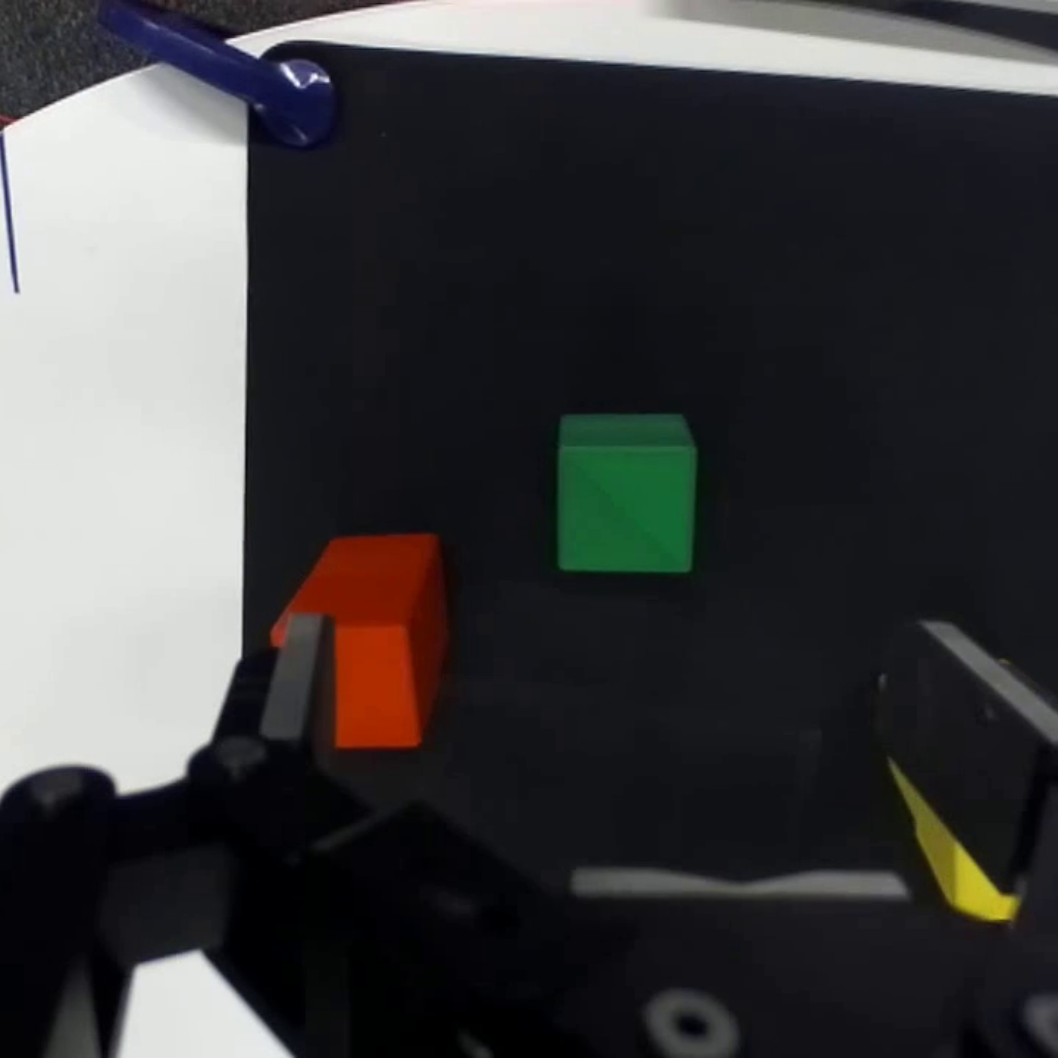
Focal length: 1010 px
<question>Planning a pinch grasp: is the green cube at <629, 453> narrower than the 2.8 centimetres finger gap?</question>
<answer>No.</answer>
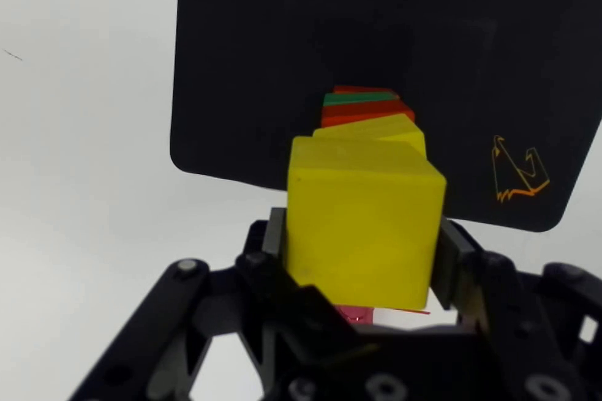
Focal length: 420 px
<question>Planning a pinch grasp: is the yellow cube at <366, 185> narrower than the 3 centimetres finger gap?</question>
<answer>No.</answer>
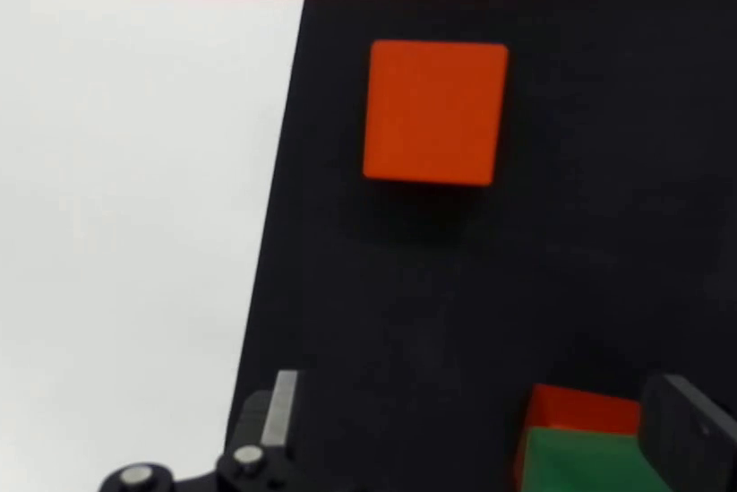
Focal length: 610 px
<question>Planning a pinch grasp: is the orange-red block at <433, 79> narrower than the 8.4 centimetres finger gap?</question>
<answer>Yes.</answer>
